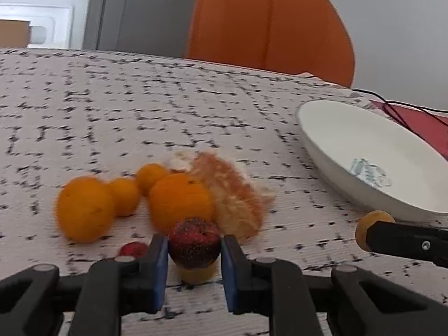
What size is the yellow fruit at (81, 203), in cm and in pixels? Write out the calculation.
Physical span ≈ 3.7 cm
Opposite edges: (69, 181), (100, 236)
Apparent span = √((100 − 69)² + (236 − 181)²) = 63 px
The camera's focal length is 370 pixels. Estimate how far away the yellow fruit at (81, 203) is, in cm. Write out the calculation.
Depth = focal length × physical span ÷ apparent span = 370 × 3.7 ÷ 63 = 21.7 cm
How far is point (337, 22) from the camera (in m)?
0.882
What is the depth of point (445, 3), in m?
0.857
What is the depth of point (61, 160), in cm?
26.6
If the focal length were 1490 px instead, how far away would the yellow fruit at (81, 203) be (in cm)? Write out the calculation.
Depth = focal length × physical span ÷ apparent span = 1490 × 3.7 ÷ 63 = 87.5 cm
